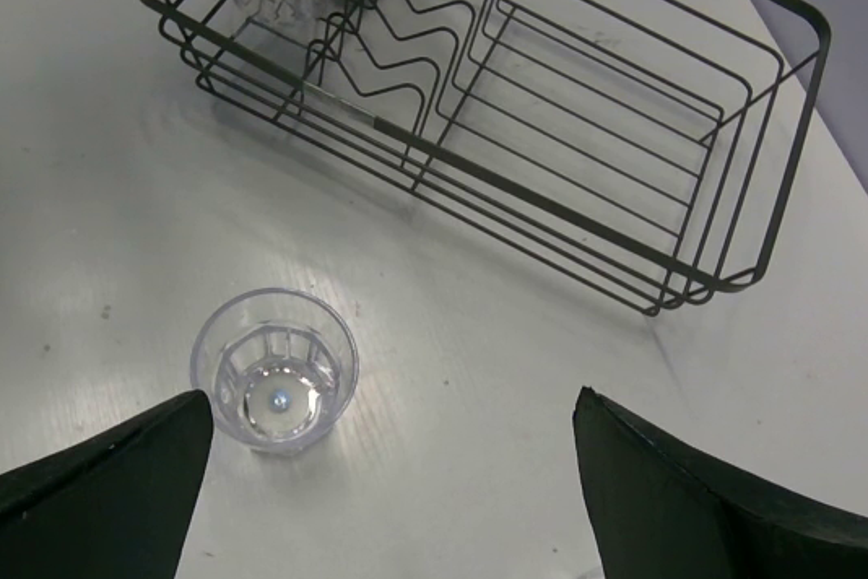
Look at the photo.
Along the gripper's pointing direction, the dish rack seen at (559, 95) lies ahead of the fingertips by 40 centimetres.
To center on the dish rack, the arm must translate right.
